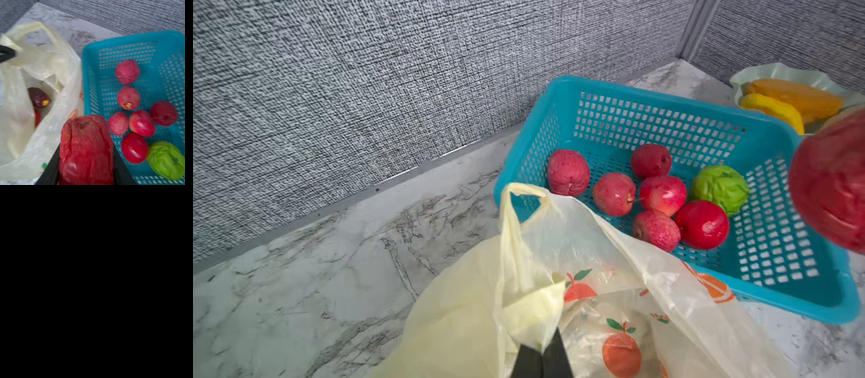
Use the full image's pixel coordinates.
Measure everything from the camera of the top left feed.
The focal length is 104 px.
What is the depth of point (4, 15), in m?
0.51
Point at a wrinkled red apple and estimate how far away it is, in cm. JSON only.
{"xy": [85, 144], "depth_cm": 6.3}
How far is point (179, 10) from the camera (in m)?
0.28
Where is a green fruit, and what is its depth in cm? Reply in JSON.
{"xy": [167, 160], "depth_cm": 21.3}
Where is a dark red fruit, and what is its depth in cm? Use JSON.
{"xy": [38, 97], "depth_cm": 32.1}
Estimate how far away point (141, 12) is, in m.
0.34
